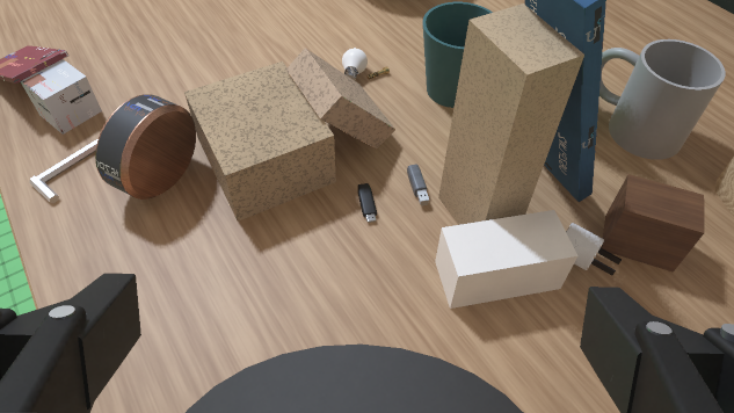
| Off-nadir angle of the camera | 37° |
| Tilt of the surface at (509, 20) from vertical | 90° |
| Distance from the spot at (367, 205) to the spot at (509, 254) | 5.3 inches |
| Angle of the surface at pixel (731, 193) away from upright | 0° |
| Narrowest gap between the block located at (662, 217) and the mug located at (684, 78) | 3.3 inches |
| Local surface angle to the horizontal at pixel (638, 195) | 0° |
